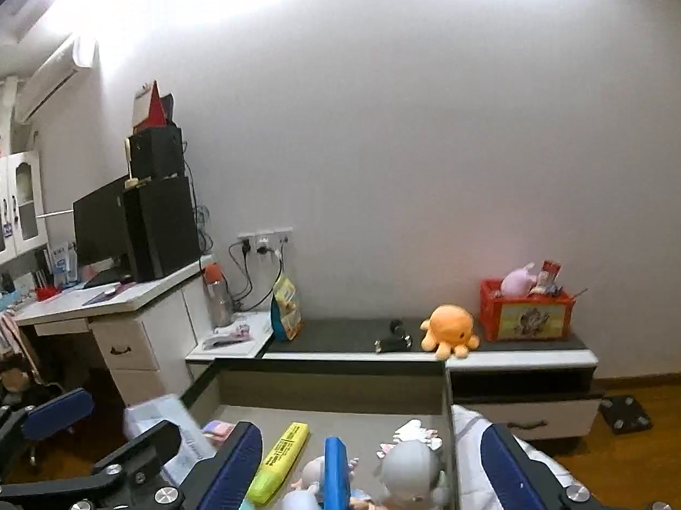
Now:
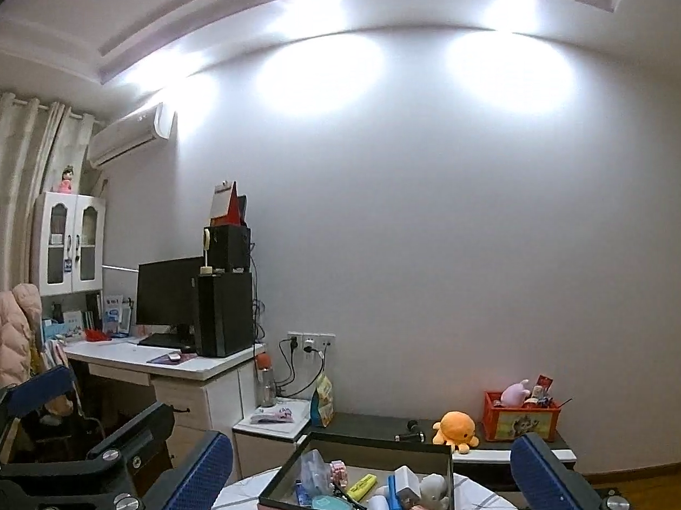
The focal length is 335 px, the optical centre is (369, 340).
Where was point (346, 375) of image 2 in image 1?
[311, 274]
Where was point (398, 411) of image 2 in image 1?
[378, 311]
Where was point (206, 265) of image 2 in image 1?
[131, 178]
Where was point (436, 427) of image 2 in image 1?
[424, 327]
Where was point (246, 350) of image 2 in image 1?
[191, 265]
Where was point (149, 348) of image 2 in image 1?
[92, 289]
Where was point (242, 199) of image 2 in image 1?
[167, 98]
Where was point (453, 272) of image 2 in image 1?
[429, 139]
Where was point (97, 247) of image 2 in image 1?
[36, 201]
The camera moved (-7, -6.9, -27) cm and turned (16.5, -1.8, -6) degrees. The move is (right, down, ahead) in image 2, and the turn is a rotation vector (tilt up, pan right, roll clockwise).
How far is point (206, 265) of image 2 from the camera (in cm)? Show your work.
Match in image 1: (131, 178)
Lens distortion: too large to triangulate
Depth by eye ≈ 132.0 cm
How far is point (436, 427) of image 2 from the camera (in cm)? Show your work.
Match in image 1: (424, 327)
Lens distortion: small
Without the rotation = (424, 327) rotated by (-16.5, 1.8, 6) degrees = (433, 432)
Parallax in y = 432 − 427 = 5 px, too small to triangulate
Depth by eye ≈ 137.2 cm
